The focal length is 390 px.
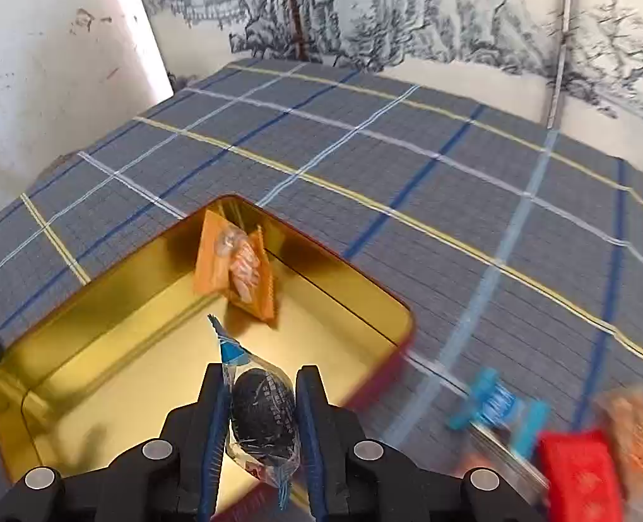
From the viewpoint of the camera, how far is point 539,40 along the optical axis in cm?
46.4

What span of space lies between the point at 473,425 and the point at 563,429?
73mm

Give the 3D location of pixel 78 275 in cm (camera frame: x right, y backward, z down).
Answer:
(-22.2, -30.8, 1.2)

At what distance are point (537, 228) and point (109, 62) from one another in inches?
43.94

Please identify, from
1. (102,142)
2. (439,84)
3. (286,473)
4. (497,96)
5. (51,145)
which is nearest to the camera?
(286,473)

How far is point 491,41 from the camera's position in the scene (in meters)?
0.514

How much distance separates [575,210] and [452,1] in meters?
0.401

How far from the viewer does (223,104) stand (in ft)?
1.730

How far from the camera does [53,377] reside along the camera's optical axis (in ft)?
0.759

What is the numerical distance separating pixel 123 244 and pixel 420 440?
300mm

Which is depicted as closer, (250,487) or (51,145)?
(250,487)

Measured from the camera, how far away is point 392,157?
1.292 feet

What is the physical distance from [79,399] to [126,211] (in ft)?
0.697

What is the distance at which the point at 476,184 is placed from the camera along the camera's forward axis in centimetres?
35.7

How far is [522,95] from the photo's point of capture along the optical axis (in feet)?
1.785

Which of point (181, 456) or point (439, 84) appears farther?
point (439, 84)

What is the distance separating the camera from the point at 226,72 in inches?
24.93

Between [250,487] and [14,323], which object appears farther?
[14,323]

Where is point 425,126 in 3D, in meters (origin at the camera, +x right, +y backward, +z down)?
(0.129, -0.438, -0.161)

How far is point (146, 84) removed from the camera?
101.6cm

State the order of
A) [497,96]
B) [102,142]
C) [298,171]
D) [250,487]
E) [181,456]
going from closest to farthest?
1. [181,456]
2. [250,487]
3. [298,171]
4. [102,142]
5. [497,96]

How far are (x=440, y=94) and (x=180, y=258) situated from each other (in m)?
0.431

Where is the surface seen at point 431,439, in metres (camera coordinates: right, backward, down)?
(0.067, -0.202, 0.101)
